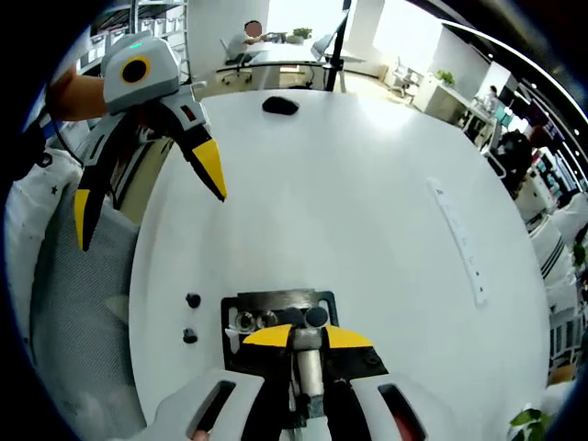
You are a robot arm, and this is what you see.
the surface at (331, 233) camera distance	0.275 meters.
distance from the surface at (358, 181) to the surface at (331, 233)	0.127 meters.
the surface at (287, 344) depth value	0.080 meters.
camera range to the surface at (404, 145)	0.431 meters.
